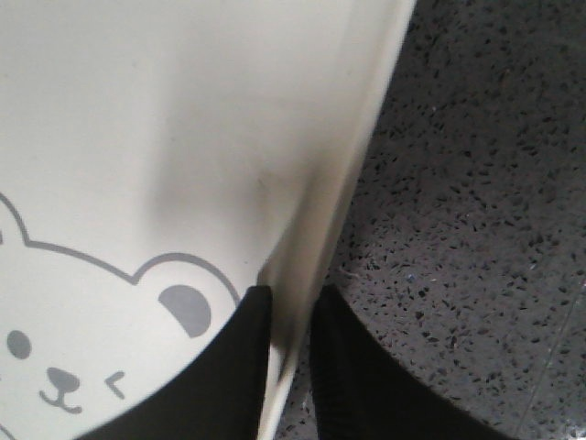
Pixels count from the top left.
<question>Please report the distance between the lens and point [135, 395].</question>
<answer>about 14.6 centimetres</answer>
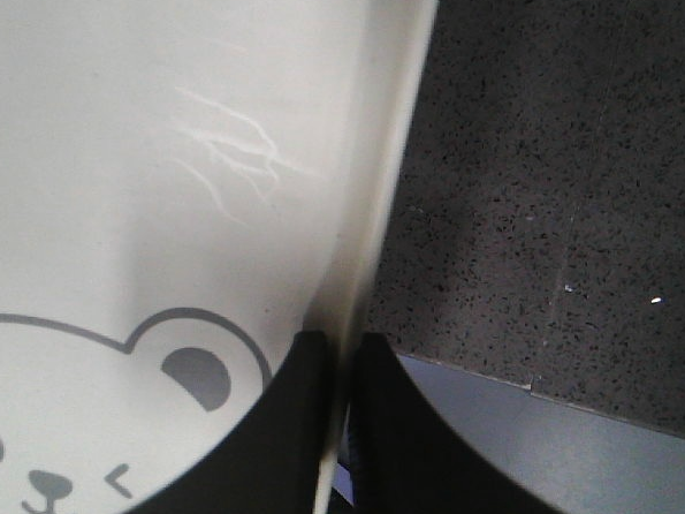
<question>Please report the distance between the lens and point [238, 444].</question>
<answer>about 7.7 centimetres</answer>
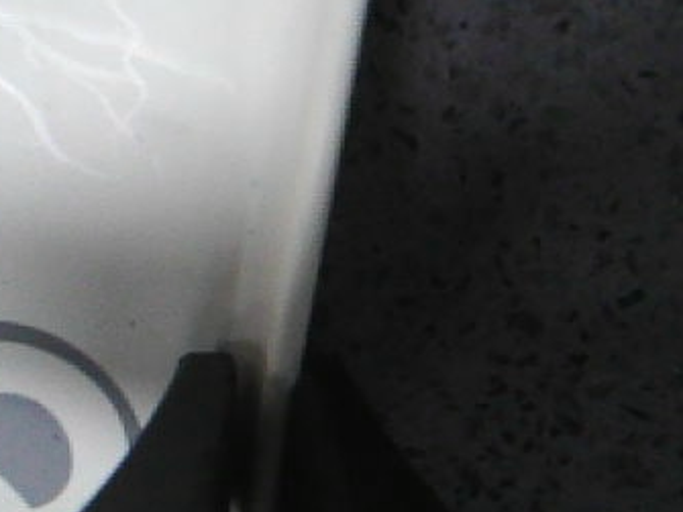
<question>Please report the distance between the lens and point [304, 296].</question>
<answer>about 12.0 centimetres</answer>
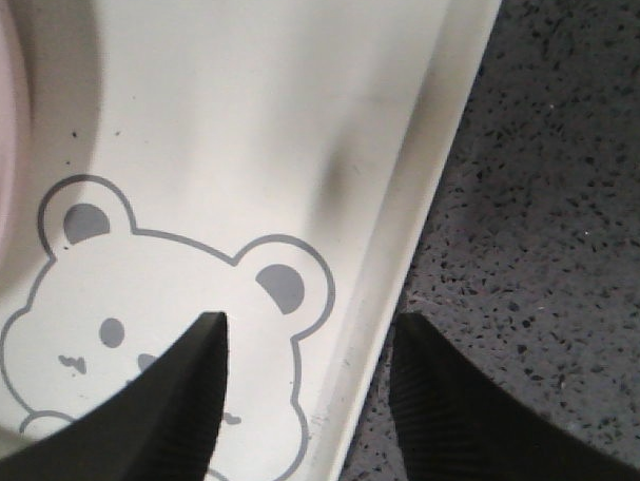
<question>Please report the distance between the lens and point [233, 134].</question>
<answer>about 16.2 centimetres</answer>
